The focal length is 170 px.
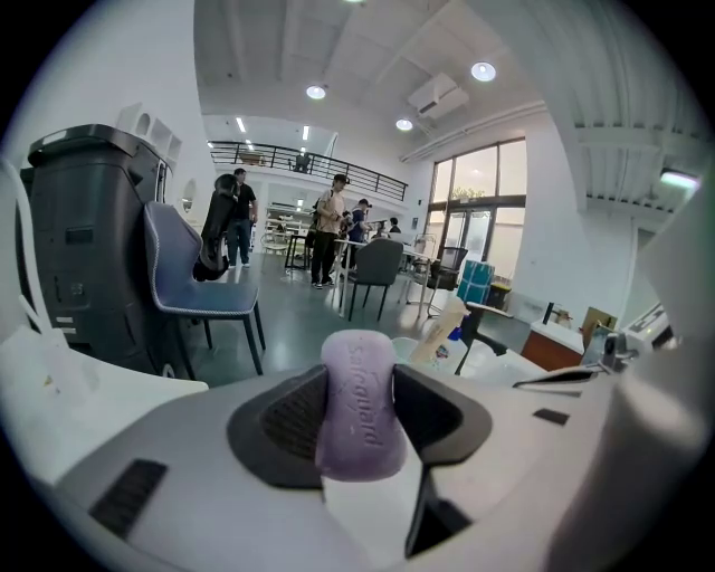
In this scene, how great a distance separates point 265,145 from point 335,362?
626.7 centimetres

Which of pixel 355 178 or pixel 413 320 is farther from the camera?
pixel 355 178

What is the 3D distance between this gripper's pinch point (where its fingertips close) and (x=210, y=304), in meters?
0.712

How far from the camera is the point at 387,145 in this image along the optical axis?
15.302ft

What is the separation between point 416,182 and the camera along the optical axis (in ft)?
16.885

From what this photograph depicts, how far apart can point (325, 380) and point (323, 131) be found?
21.165 ft

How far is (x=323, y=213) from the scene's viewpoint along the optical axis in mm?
2136

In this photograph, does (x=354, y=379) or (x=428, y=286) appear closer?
(x=354, y=379)

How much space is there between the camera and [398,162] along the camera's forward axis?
16.582ft

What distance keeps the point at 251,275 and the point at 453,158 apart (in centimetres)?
622.1

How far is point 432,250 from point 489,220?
176.4cm

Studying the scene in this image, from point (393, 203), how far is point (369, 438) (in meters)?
6.245

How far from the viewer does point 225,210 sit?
1029 millimetres

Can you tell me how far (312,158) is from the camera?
175.42 inches

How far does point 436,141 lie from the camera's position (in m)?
3.719

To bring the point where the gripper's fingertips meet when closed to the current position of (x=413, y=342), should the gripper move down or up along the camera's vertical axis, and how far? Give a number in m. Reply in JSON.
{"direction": "down", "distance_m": 0.052}

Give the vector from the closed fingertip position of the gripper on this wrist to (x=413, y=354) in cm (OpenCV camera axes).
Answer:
(8.2, 5.7, 13.9)

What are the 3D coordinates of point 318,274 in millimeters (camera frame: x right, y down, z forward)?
(-561, -158, 2421)

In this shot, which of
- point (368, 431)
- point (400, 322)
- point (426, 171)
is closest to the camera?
point (368, 431)

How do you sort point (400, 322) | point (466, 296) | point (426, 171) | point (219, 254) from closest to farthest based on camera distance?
point (219, 254)
point (400, 322)
point (466, 296)
point (426, 171)

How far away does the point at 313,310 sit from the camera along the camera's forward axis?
164.8 cm

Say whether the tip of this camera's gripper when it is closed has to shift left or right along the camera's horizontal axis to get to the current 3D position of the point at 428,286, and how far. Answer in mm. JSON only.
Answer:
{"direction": "right", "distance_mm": 840}

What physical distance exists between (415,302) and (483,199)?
3.532 meters

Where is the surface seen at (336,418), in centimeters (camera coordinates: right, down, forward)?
(-1.2, 7.6, 8.1)

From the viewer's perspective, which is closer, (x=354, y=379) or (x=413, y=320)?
(x=354, y=379)

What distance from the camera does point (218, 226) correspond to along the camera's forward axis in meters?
1.019

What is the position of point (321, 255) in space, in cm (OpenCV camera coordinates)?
(-50.9, -42.0, 231.8)
